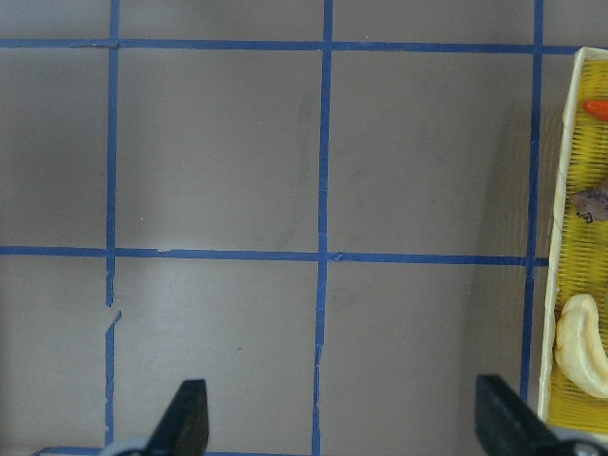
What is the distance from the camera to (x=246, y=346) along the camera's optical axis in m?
0.508

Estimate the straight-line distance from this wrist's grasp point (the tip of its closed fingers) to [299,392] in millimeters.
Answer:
373

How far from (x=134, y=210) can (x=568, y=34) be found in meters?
0.525

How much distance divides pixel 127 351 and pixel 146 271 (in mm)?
96

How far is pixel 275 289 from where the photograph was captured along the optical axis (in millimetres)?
505

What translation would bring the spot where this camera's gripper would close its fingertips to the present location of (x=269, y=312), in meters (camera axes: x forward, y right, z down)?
(0.346, -0.053, 0.037)

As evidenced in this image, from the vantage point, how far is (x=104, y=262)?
507mm

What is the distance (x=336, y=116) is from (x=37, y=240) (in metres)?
0.372

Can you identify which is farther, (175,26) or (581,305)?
(175,26)

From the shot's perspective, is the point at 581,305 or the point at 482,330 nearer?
the point at 581,305

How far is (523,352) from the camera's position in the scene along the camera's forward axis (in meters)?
0.502

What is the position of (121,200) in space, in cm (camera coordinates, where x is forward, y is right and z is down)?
(50.4, -21.0, -3.3)

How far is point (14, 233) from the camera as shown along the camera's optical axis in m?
0.508

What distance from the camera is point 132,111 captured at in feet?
1.638

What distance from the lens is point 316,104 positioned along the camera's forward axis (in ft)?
1.625

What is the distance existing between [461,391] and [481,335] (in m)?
0.069

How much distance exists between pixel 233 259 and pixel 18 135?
0.933ft

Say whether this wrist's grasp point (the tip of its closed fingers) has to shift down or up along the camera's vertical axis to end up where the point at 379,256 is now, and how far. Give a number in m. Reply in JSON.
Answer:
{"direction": "up", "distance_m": 0.027}

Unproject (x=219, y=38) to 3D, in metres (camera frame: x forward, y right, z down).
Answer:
(0.494, -0.095, -0.214)

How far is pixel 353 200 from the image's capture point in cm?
49.9

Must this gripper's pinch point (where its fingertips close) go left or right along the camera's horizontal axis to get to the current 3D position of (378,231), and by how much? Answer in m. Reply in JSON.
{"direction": "right", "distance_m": 0.071}

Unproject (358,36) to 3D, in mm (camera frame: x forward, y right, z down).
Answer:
(491, 60, -215)

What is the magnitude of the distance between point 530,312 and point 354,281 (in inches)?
7.96

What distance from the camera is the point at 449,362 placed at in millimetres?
504
